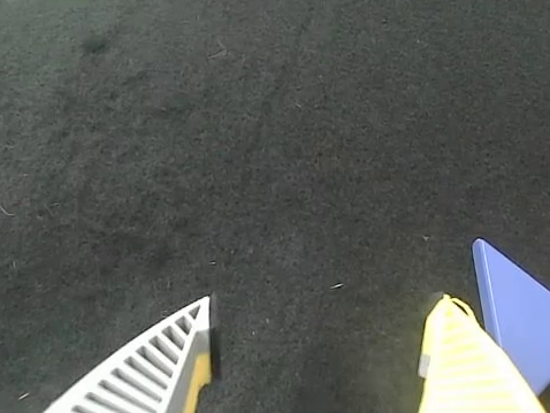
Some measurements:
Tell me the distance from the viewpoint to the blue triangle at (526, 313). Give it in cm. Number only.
17.7
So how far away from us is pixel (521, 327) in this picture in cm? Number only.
17.5
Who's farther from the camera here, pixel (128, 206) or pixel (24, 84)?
pixel (24, 84)
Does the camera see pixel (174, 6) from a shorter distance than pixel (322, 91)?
no
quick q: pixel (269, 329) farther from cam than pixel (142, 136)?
no
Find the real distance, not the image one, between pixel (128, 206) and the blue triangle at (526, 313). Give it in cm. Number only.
15.3
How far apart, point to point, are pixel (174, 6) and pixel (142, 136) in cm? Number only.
9.7
